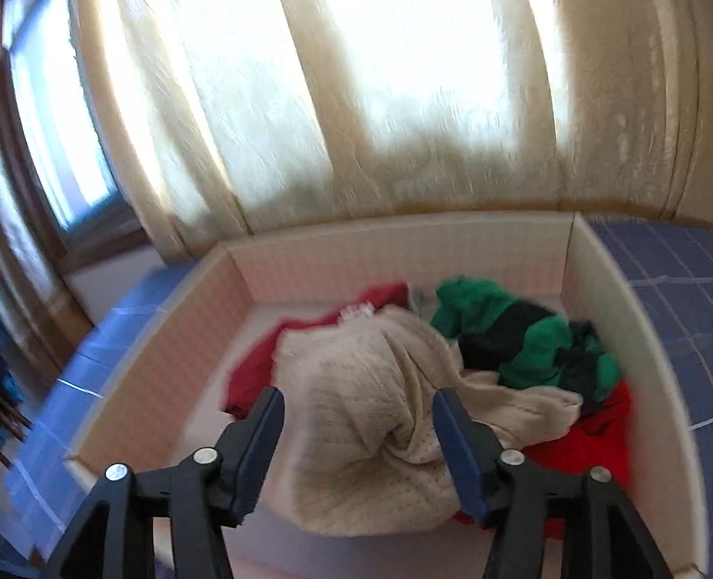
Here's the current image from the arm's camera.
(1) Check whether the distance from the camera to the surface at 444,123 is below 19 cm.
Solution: No.
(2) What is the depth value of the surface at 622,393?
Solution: ~12.3 cm.
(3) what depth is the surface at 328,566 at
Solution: ~13.6 cm.
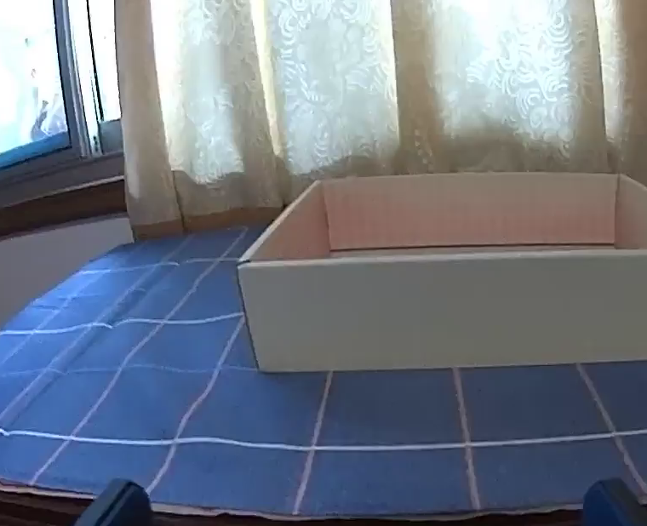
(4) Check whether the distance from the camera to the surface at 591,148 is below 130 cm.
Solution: Yes.
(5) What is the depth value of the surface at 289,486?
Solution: ~25.6 cm.
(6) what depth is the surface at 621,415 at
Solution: ~26.7 cm.
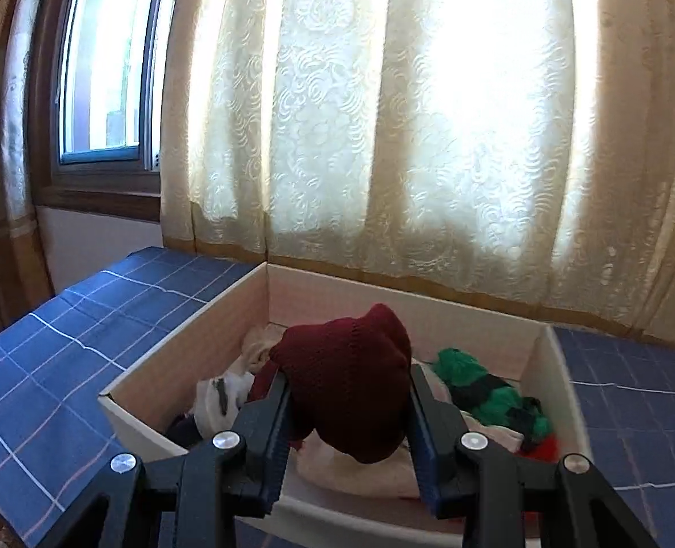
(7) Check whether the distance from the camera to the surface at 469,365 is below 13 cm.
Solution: No.
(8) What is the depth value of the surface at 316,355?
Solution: ~10.3 cm.
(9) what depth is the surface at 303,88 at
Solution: ~47.4 cm.
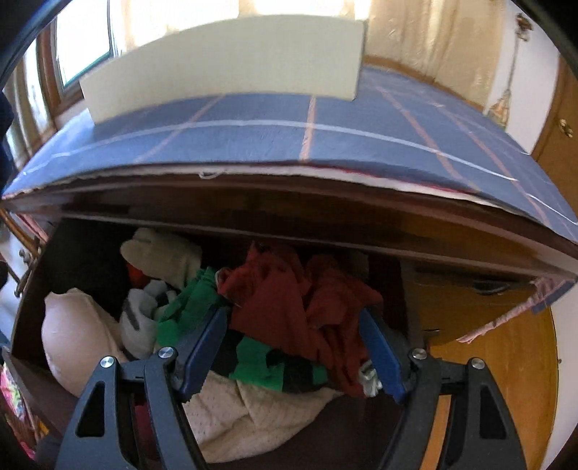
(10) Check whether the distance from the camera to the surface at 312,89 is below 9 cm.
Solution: No.
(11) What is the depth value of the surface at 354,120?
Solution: ~13.2 cm.
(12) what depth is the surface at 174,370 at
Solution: ~6.2 cm.
